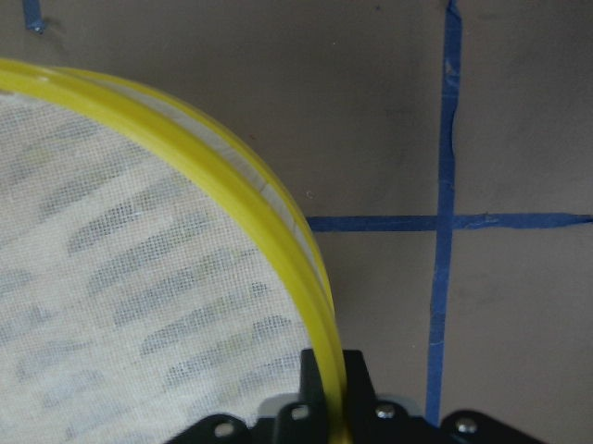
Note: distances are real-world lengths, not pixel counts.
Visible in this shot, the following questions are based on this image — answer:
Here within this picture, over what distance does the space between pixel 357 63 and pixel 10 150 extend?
7.15 inches

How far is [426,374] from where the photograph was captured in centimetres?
29.5

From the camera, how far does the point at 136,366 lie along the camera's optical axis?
16.2cm

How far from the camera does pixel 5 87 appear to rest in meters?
0.10

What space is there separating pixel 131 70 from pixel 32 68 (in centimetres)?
15.8

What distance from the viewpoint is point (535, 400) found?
29.8 centimetres

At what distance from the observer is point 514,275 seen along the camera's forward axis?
0.28 meters

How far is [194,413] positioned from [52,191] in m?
0.10

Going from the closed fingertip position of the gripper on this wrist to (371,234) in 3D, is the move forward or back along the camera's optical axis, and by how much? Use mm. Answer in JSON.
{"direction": "forward", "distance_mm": 113}

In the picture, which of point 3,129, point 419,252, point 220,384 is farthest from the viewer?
point 419,252

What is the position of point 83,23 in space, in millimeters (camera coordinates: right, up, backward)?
(-124, 115, -248)

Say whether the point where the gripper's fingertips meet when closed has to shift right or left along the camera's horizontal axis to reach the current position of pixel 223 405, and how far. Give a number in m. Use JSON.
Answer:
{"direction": "left", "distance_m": 0.040}

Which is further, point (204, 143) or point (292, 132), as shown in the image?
point (292, 132)

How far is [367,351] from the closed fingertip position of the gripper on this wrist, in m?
0.14

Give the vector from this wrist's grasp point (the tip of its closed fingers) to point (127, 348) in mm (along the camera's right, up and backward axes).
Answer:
(-75, 11, 0)

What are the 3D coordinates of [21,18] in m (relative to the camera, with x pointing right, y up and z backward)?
(-0.161, 0.119, -0.248)

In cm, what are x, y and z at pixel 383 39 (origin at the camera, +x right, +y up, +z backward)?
(4.8, 10.4, -24.5)

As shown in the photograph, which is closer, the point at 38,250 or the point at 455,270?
the point at 38,250

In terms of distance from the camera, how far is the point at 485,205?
0.27 meters

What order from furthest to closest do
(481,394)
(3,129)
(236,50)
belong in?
(481,394), (236,50), (3,129)

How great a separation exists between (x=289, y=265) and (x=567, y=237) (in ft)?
0.76

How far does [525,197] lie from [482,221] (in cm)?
2.9

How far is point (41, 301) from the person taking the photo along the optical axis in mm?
155

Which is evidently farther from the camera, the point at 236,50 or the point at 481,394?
the point at 481,394

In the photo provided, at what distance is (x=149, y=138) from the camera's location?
0.341 ft

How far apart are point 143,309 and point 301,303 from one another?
70mm

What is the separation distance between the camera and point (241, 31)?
0.809 feet
